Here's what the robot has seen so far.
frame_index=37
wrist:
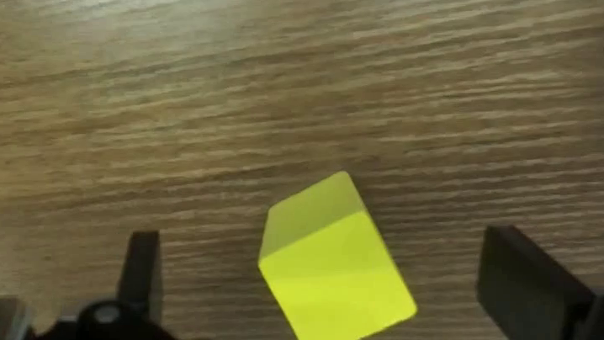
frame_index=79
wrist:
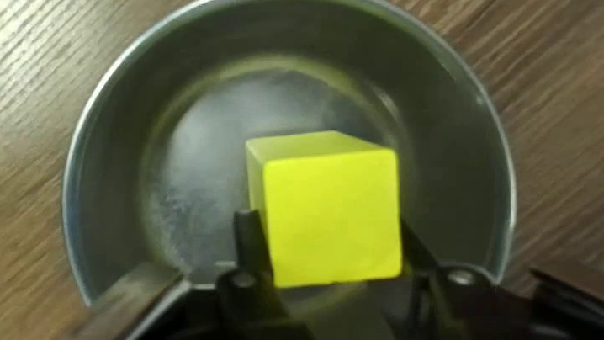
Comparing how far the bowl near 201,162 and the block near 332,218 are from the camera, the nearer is the block.
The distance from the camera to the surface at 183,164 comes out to twenty-one centimetres.
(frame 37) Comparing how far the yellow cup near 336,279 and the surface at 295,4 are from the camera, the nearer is the yellow cup near 336,279.
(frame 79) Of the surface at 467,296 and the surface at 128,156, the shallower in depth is the surface at 467,296.
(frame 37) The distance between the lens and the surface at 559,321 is fourteen centimetres.
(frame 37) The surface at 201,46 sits twenty-one centimetres from the camera.
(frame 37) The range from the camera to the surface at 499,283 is sixteen centimetres.
